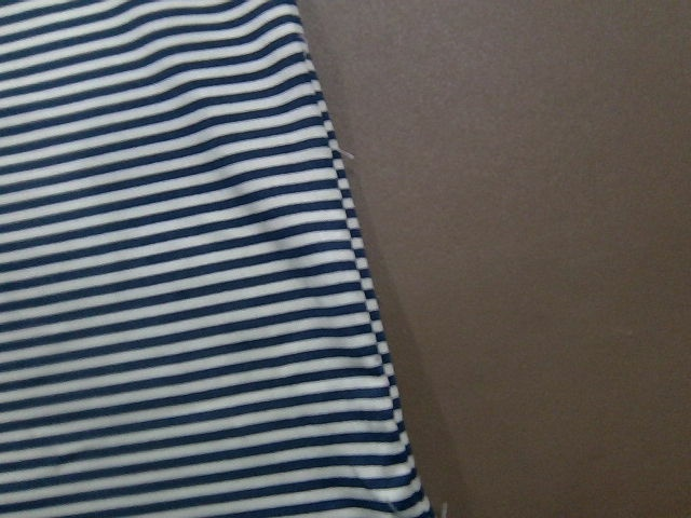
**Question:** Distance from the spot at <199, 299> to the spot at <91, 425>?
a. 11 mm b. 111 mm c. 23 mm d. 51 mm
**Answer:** d

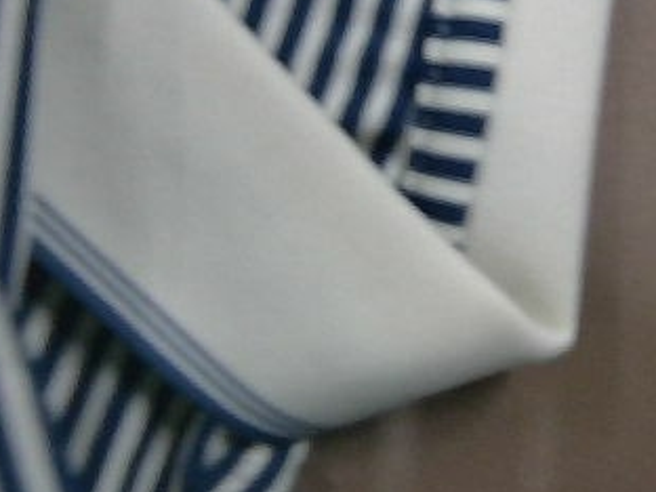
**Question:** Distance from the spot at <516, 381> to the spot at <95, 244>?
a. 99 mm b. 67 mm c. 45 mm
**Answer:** b

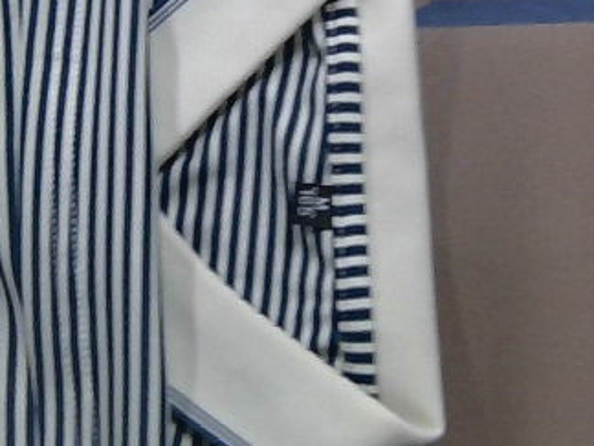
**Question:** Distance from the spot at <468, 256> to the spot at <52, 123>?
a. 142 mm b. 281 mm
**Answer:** a

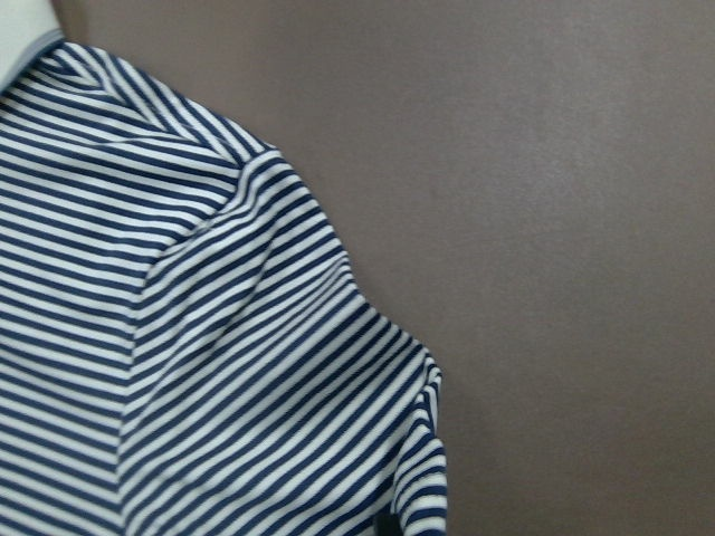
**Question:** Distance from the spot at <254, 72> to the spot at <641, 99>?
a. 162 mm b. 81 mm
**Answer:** a

